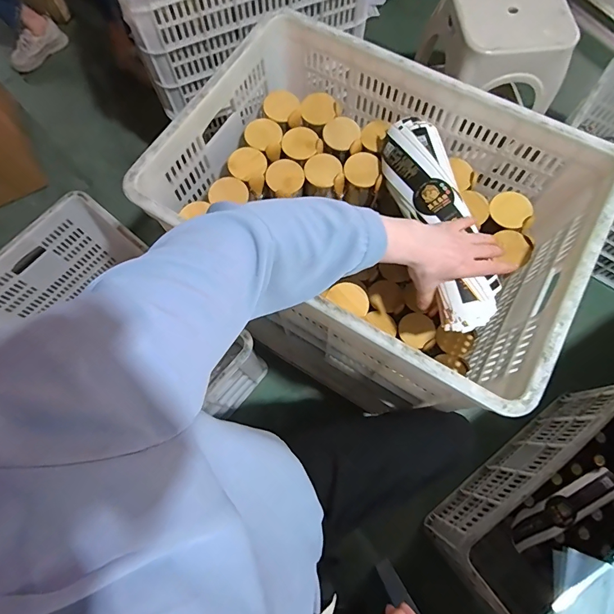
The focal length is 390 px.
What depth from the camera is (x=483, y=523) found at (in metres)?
0.795

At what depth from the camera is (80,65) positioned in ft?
4.966

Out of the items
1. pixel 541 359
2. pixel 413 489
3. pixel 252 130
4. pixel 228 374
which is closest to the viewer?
pixel 541 359

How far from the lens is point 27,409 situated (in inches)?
6.19

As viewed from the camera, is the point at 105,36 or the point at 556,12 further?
the point at 105,36

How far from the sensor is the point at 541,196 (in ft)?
2.157

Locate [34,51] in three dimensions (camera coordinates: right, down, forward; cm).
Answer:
(-100.1, -93.9, 142.8)

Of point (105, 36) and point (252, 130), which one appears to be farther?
point (105, 36)

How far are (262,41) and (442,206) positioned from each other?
0.405 m

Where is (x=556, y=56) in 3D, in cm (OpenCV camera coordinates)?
(60.5, -60.6, 94.1)

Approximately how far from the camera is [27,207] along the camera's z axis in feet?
4.466

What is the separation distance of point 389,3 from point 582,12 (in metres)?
0.704

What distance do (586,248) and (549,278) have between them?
7.9 centimetres

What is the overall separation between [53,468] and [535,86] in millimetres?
1261

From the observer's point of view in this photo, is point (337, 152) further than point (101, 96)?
No

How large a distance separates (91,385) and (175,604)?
123 mm

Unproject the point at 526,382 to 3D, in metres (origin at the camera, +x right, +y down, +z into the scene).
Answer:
(0.261, 0.090, 0.462)

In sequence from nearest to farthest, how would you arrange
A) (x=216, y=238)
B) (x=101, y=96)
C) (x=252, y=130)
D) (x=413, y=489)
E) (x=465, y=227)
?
(x=216, y=238), (x=465, y=227), (x=413, y=489), (x=252, y=130), (x=101, y=96)

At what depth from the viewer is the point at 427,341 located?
69.7 centimetres

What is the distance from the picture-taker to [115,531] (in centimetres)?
17.3

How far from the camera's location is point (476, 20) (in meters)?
0.955

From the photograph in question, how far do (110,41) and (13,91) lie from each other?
0.472 m

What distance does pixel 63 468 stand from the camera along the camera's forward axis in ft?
0.516
